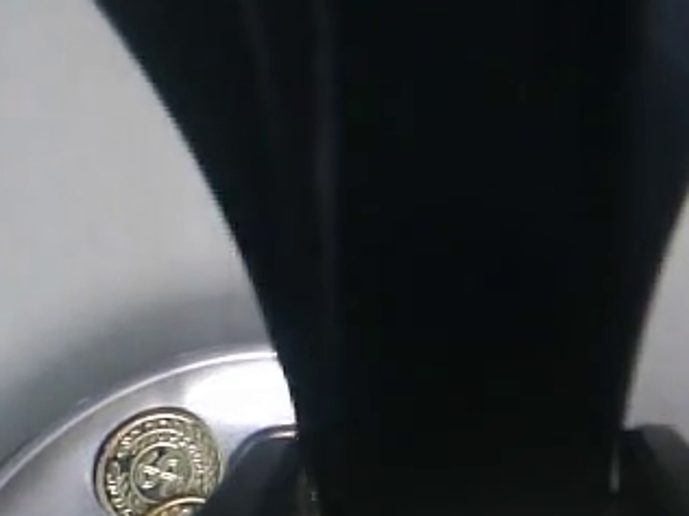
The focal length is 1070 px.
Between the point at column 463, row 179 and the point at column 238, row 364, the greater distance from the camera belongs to the point at column 238, row 364.
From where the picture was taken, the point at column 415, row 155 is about 7.9 centimeters away.
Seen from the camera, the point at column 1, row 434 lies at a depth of 31.4 centimeters.
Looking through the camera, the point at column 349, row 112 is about 7.7 centimeters away.
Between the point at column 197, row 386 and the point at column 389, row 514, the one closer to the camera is the point at column 389, row 514.
